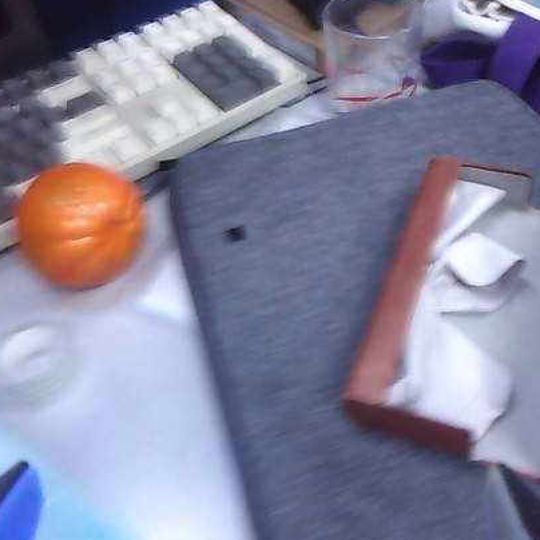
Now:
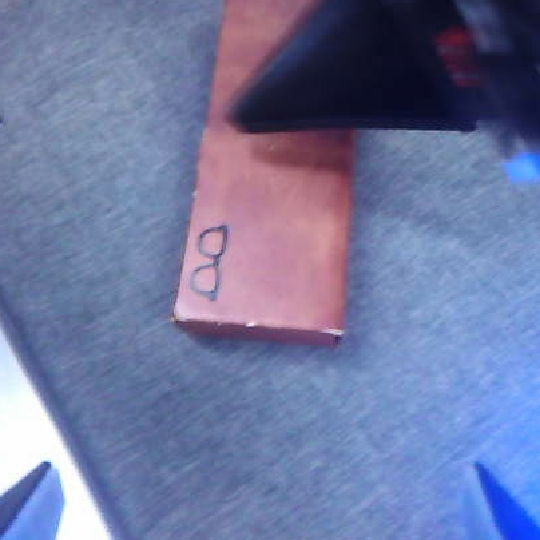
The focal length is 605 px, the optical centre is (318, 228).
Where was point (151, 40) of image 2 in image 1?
[359, 197]
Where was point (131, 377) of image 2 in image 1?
[299, 442]
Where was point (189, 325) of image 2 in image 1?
[354, 407]
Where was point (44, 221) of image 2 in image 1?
[258, 311]
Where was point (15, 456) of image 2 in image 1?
[194, 489]
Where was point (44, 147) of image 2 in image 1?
[269, 259]
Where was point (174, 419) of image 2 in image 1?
[326, 485]
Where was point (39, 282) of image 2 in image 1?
[246, 354]
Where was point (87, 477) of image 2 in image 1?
[250, 514]
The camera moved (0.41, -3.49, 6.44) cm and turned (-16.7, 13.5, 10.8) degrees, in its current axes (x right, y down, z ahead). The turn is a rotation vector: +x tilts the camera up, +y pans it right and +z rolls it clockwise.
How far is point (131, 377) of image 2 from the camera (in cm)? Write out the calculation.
Same point in image 1: (299, 442)
Lens distortion: small
Corrected for the turn = (299, 442) rotated by (16.7, -13.5, -10.8) degrees = (181, 274)
Parallax in y = 274 - 377 = -103 px
Pixels from centre = 274 - 228 = 46 px
Depth = (focal length * move down - pixels from centre * move ahead) / parallax = (605 * (-3.49) - 46 * 6.44) / (-103) = (-2111.45 - 296.24) / (-103) = -2407.69 / (-103) = 23.4 cm
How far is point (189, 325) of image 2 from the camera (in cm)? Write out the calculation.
Same point in image 1: (354, 407)
Lens distortion: small
Corrected for the turn = (354, 407) rotated by (16.7, -13.5, -10.8) degrees = (227, 231)
Parallax in y = 231 - 325 = -94 px
Pixels from centre = 231 - 228 = 3 px
Depth = (focal length * move down - pixels from centre * move ahead) / parallax = (605 * (-3.49) - 3 * 6.44) / (-94) = (-2111.45 - 19.32) / (-94) = -2130.77 / (-94) = 22.7 cm
